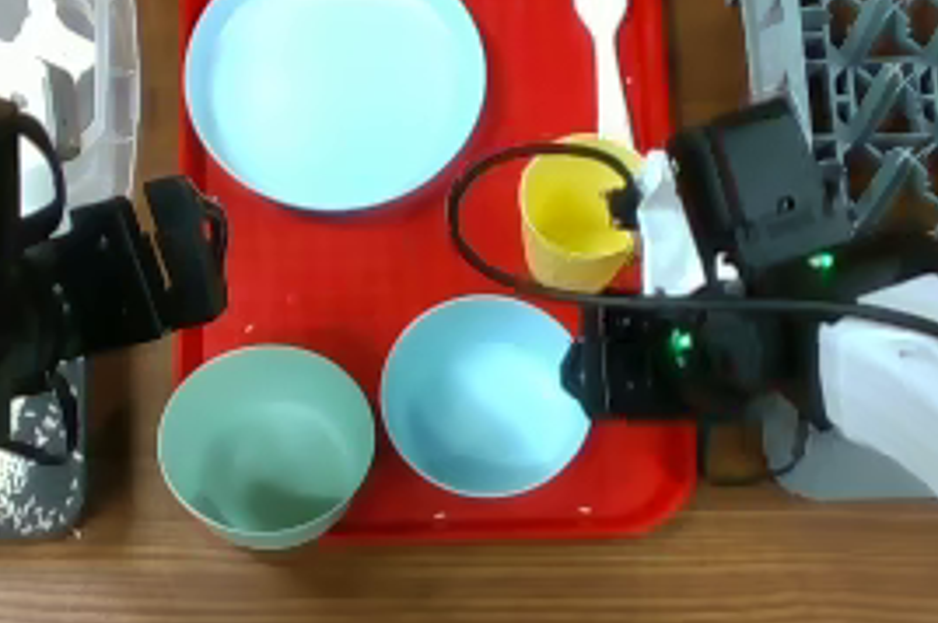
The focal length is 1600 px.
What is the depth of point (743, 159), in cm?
69.4
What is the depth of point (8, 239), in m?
0.616
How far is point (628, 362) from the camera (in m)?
0.797
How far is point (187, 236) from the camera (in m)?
0.708
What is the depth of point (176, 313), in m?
0.722
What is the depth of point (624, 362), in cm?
79.6
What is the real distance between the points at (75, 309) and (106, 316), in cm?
2.8
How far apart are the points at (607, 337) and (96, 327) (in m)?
0.252
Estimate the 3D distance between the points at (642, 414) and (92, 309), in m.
0.277
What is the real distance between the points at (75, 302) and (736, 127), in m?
0.295
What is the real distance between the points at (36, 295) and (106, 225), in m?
0.054
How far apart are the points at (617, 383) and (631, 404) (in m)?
0.013
